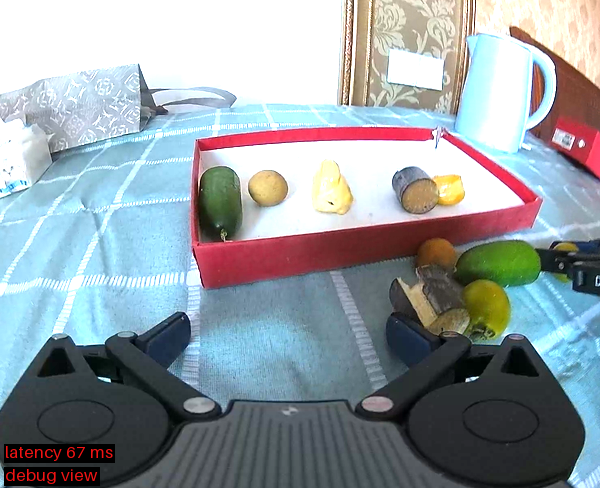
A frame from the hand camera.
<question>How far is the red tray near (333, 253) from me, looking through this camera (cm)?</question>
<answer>18.4 cm</answer>
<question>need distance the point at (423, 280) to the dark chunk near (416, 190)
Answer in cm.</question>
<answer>11.9 cm</answer>
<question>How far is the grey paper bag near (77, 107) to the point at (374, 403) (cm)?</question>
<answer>54.5 cm</answer>
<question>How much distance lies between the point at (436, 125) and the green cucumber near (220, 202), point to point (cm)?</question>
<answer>52.8 cm</answer>
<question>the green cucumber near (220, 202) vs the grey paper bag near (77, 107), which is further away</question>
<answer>The grey paper bag</answer>
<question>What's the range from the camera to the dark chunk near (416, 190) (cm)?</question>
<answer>24.0 cm</answer>
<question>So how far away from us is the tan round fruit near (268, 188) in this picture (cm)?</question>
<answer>23.4 cm</answer>
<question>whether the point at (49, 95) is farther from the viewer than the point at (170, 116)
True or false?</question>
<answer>False</answer>
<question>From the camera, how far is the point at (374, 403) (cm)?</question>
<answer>6.2 cm</answer>
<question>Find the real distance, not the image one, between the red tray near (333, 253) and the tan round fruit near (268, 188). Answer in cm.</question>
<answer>8.3 cm</answer>
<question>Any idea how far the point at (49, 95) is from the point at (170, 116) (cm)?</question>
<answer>24.6 cm</answer>
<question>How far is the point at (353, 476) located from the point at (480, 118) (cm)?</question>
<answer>62.5 cm</answer>
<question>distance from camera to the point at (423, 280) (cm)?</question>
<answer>14.5 cm</answer>
